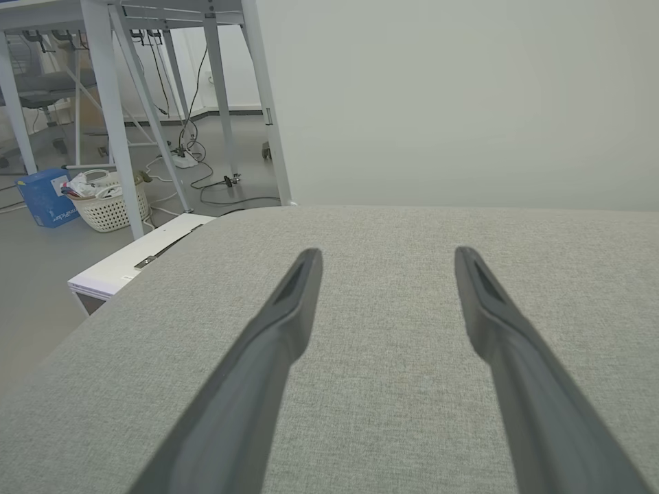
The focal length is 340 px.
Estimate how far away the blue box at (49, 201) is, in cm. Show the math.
Actual size ≈ 22.7 cm
Opposite edges: (39, 171), (58, 225)
Apparent size = √((58 − 39)² + (225 − 171)²) = 57 px
Depth = focal length × actual size ÷ apparent size = 340 × 22.7 ÷ 57 = 135.4 cm
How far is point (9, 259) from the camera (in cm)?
120.6
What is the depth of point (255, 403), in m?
0.063
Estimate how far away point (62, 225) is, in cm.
139.9
